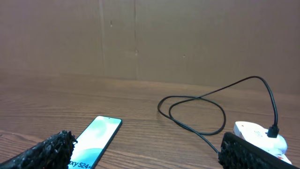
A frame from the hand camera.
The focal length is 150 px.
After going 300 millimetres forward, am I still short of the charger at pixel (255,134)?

nope

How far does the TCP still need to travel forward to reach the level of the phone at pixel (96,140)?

approx. 182 millimetres

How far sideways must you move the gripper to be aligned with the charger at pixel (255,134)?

right by 208 millimetres

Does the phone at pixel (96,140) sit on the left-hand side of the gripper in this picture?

yep

